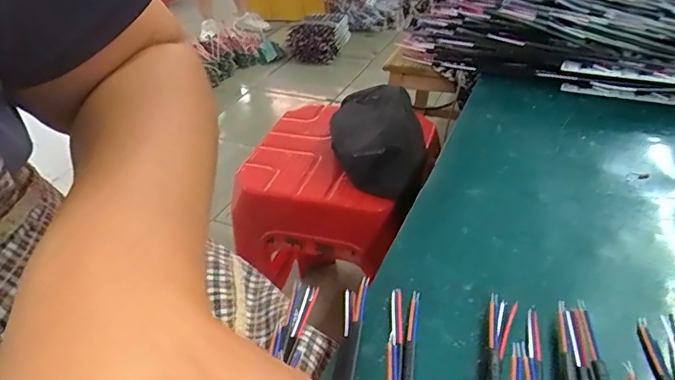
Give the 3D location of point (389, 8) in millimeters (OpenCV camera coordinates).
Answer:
(252, -876, 2298)

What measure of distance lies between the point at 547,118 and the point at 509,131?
30 mm

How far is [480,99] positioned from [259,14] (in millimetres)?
2460

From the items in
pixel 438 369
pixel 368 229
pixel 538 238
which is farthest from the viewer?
pixel 368 229

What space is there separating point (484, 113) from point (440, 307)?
20.3cm

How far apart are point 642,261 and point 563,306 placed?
62 millimetres

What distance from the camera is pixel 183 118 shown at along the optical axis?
0.252 metres

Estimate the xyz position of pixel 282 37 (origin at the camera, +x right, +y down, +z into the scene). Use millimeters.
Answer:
(-273, -752, 2356)

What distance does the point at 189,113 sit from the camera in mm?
258

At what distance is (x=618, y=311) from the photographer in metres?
0.215

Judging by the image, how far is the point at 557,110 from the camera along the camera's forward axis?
14.21 inches

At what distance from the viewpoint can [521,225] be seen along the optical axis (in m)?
0.263

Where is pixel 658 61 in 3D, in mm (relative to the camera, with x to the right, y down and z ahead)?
(236, -95, 351)

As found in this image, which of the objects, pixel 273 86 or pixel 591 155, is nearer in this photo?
pixel 591 155

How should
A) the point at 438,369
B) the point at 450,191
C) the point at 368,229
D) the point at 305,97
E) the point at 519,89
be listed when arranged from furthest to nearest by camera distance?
the point at 305,97 → the point at 368,229 → the point at 519,89 → the point at 450,191 → the point at 438,369

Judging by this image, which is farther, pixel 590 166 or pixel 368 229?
pixel 368 229

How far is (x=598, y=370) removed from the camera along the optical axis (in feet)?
0.610

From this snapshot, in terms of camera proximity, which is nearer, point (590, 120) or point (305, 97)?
point (590, 120)

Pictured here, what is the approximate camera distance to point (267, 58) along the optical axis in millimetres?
2303

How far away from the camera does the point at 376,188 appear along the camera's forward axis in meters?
0.664

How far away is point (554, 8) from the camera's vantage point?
1.326ft

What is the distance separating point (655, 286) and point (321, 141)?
59.6 cm

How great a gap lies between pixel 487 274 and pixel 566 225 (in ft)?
0.205
